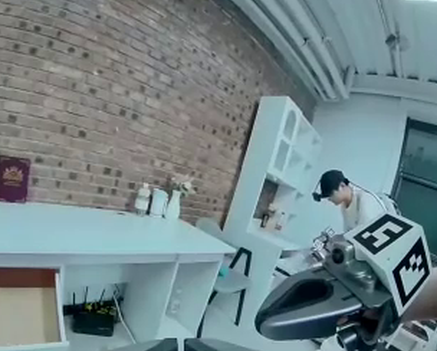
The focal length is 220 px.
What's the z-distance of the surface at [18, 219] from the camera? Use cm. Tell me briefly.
Its depth is about 62.1 cm.
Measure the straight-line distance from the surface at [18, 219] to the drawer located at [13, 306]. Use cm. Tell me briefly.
They're about 34.9 cm apart.
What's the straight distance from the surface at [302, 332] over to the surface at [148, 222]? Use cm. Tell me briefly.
Roughly 112.7 cm in a straight line.
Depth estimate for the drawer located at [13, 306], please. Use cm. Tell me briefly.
Approximately 42.9 cm.
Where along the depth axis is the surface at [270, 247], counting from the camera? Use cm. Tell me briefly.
155.6 cm from the camera.
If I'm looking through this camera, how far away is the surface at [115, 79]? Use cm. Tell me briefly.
Around 112.8 cm.
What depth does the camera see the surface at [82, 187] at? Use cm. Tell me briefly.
106.0 cm, roughly.
